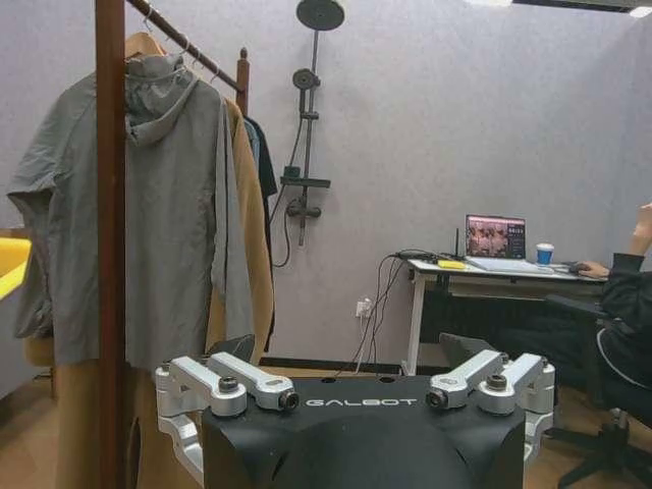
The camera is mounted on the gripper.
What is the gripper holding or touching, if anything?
The gripper does not appear to be holding or touching anything.

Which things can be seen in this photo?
In view are clothes on a wooden rack, a shower fixture, a desk with a laptop and a cup, an office chair, part of a person, and a black and silver gripper.

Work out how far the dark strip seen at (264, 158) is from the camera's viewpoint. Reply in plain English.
108 centimetres from the camera.

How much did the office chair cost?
Can't tell from the photo

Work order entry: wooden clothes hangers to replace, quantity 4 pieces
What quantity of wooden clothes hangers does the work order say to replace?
4 pieces

